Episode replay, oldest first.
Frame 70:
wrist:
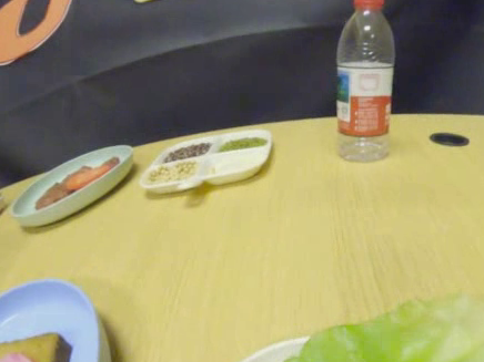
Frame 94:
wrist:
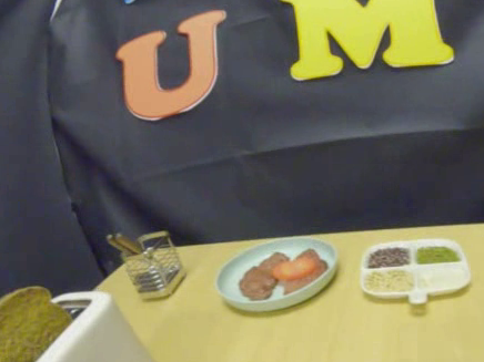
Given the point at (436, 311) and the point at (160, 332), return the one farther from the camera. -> the point at (160, 332)
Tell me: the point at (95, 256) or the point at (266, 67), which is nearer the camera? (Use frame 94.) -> the point at (266, 67)
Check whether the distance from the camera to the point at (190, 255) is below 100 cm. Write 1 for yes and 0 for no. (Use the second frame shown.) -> 1
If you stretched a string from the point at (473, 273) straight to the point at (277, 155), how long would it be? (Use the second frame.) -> 51.3 cm
